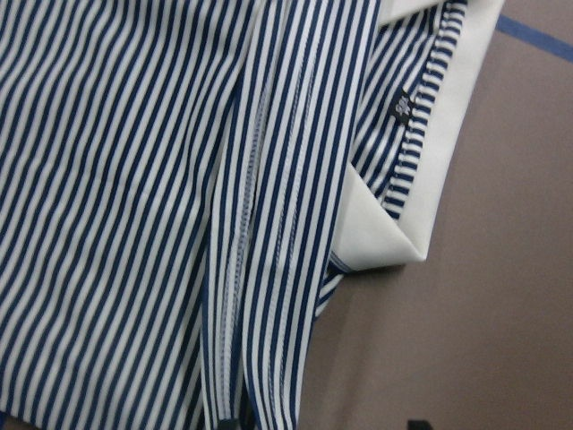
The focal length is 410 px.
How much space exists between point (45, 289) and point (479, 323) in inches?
8.73

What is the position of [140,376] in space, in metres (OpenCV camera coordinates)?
(-0.070, 0.077, 0.196)

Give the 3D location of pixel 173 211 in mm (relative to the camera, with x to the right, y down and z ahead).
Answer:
(-57, -1, 205)

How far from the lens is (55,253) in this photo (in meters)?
0.199

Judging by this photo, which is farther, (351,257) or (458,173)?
(458,173)

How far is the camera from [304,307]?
7.76 inches

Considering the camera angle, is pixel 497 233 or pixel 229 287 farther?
pixel 497 233

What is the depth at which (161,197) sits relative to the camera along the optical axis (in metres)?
0.205

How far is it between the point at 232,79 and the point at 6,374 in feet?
0.579

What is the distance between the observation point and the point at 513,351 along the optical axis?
0.224 m

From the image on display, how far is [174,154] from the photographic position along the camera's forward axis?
21.0 cm

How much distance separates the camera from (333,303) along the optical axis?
0.215m

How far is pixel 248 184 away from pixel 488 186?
0.438ft

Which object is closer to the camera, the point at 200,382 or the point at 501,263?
the point at 200,382

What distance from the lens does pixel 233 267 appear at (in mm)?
196

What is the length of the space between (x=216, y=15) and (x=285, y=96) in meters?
0.057

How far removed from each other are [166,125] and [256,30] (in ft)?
0.214

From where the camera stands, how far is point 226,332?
192mm

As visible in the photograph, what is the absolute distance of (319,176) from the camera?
0.199m

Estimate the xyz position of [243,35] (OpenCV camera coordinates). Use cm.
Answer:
(-2.2, -9.1, 21.2)

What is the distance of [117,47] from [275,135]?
9.3cm
